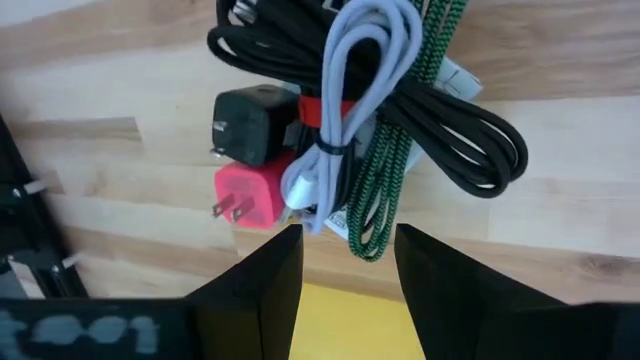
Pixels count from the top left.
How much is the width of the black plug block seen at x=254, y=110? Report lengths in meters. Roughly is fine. 0.04 meters
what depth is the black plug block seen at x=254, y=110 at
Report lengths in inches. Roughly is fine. 6 inches
